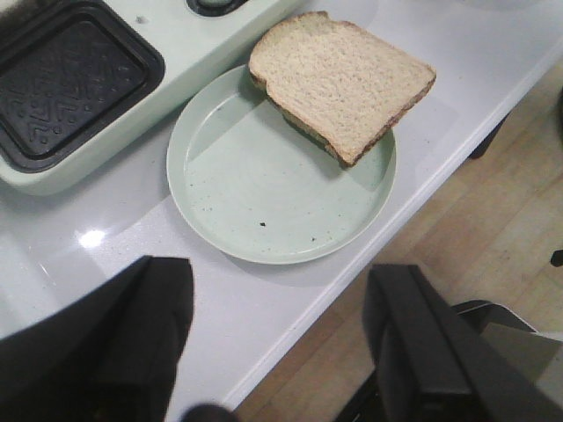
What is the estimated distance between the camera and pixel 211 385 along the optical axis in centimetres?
30.1

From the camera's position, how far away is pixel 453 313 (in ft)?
0.30

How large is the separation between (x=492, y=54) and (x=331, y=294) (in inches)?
10.49

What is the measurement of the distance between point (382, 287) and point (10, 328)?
12.91 inches

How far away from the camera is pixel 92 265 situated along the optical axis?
1.113ft

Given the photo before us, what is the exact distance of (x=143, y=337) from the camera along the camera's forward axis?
8.3cm

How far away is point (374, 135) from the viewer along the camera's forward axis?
0.33 m

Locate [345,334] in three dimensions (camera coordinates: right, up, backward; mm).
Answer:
(153, -346, -1048)

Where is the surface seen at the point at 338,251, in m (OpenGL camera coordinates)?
(0.043, -0.046, -0.331)

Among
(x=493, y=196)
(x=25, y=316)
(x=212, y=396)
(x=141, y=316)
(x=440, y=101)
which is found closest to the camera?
(x=141, y=316)

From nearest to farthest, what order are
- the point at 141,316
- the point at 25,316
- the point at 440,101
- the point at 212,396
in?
the point at 141,316 → the point at 212,396 → the point at 25,316 → the point at 440,101

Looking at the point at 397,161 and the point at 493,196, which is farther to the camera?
the point at 493,196

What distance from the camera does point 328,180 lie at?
0.35 m

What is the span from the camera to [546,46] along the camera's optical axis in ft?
1.30

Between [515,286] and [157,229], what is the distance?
3.221 feet

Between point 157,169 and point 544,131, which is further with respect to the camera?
point 544,131

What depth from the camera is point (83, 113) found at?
1.075 feet

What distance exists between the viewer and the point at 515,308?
102.8 cm

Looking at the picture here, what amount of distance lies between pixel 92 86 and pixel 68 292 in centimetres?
16.0

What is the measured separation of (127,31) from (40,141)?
0.370 ft

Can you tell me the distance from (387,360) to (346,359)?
39.81 inches

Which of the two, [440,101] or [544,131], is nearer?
[440,101]

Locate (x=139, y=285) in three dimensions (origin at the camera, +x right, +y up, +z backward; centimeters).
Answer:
(-3.3, -2.1, -9.9)
